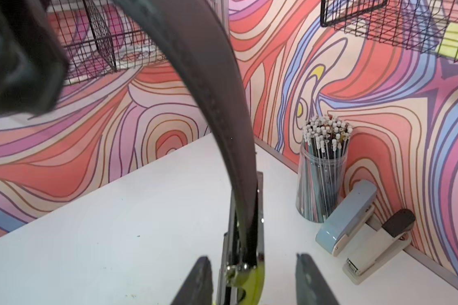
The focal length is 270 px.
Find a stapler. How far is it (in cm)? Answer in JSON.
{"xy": [352, 213], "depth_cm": 49.4}
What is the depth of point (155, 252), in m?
0.49
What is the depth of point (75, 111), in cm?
58.9
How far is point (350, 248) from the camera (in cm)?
49.9
